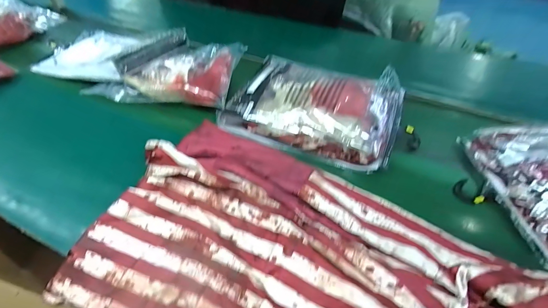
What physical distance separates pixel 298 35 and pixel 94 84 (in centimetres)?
91.2

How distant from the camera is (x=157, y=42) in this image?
917 mm

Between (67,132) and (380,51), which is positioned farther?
(380,51)

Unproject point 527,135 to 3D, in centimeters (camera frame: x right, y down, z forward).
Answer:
(53.1, -3.9, 62.8)

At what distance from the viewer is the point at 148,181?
0.575 metres

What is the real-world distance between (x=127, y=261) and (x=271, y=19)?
1.247 m

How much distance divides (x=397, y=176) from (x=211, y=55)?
0.625 m

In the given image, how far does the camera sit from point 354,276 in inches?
16.57

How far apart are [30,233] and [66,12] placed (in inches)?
46.43

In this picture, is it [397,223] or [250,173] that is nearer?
[397,223]

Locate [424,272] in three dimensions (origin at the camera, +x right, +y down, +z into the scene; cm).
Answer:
(21.8, 17.1, 43.3)

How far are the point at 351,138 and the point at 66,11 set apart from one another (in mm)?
1405

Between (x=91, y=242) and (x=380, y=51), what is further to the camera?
(x=380, y=51)

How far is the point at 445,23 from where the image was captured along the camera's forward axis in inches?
80.70

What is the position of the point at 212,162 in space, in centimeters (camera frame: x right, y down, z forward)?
(-12.3, 1.7, 60.0)

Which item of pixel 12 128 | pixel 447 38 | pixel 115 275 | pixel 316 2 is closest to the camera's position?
pixel 115 275

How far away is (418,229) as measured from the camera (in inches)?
19.91

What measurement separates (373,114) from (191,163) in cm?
40.5

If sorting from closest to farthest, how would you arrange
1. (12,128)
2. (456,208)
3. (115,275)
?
1. (115,275)
2. (456,208)
3. (12,128)

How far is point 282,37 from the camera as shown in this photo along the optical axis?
1.415m

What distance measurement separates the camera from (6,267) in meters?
1.185

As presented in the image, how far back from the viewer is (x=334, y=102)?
0.685 m

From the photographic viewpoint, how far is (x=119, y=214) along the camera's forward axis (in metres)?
0.536
